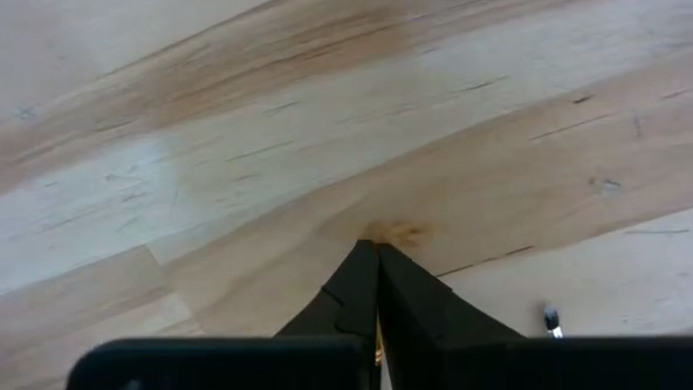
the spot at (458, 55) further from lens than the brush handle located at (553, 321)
no
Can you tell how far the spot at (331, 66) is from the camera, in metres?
I'd estimate 0.082 m.
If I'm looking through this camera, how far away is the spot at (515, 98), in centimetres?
8.5 cm from the camera.
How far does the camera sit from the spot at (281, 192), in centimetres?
About 9.5 cm from the camera.
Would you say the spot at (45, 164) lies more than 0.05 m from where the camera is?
yes
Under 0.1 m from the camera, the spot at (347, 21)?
yes
